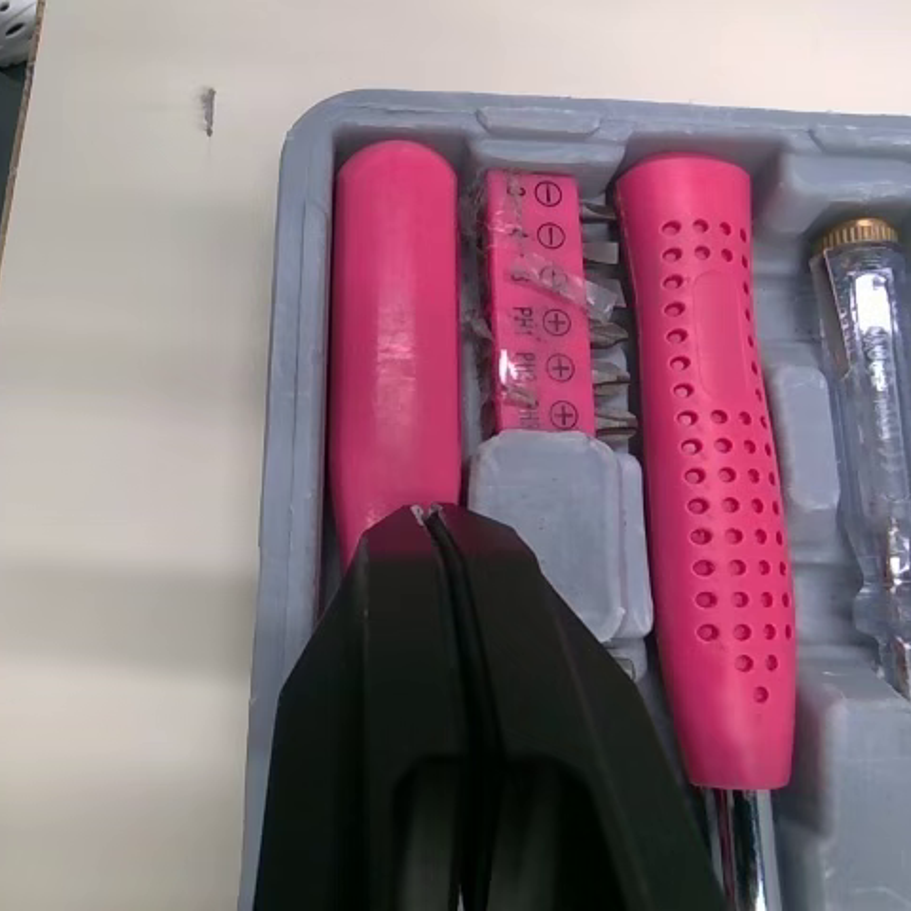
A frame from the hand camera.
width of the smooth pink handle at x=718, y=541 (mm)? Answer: Around 20 millimeters, I'd say.
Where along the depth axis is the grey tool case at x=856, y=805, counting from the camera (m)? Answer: I'd estimate 0.103 meters.
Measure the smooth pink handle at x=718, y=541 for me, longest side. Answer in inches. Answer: Probably 3.9 inches.
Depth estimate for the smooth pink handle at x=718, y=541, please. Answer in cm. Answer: The smooth pink handle at x=718, y=541 sits about 10.8 centimeters away.
